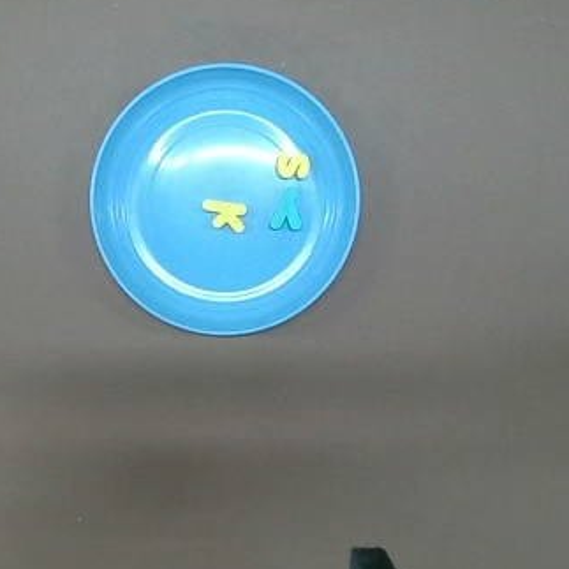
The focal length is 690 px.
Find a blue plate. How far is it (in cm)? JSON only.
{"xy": [226, 187], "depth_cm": 51.5}
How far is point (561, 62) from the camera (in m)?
0.503
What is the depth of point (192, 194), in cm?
51.6
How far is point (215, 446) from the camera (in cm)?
54.5
